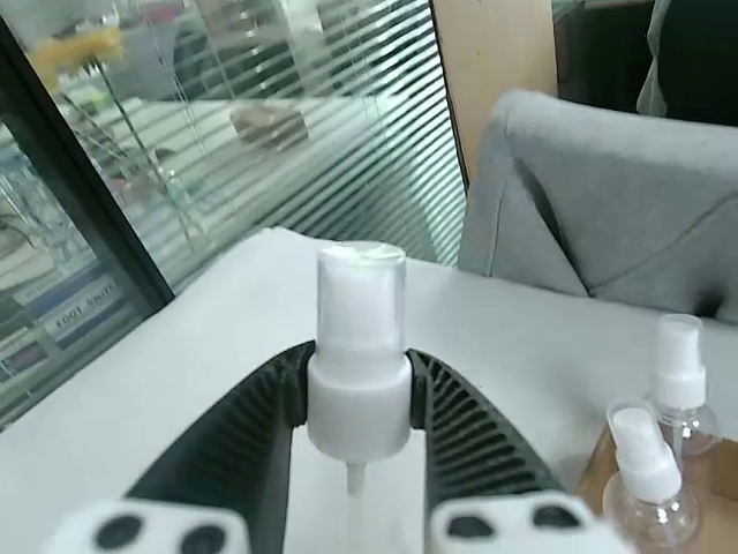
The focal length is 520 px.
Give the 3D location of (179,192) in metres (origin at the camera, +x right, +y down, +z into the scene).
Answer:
(-0.271, -0.116, 0.707)

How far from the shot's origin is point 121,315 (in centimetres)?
67.1

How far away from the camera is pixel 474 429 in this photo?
94 mm

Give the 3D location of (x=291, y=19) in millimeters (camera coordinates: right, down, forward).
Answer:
(-130, -382, 773)

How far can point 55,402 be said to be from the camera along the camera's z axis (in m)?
0.554

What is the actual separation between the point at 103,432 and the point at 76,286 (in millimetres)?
209

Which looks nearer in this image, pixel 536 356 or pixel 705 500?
pixel 705 500

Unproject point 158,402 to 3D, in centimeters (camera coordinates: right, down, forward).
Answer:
(-21.6, 12.2, 51.2)

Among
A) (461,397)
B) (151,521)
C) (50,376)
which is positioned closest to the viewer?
(151,521)

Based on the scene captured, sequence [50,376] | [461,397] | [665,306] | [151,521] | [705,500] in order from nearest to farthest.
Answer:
[151,521] < [461,397] < [705,500] < [665,306] < [50,376]

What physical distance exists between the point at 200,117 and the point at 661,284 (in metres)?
0.594

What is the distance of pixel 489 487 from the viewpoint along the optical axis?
0.274 feet

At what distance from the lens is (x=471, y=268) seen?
1.845 feet

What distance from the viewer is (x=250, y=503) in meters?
0.080

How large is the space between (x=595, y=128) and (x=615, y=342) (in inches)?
7.11

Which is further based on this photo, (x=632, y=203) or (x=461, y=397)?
(x=632, y=203)

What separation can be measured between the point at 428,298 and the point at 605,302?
17.1cm

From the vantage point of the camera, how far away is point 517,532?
0.072 meters

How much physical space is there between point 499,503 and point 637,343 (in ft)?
1.362

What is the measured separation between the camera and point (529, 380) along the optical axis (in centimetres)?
43.7

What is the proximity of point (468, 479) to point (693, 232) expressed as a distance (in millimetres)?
380

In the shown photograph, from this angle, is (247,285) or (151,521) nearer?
(151,521)

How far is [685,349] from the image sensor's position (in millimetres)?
254
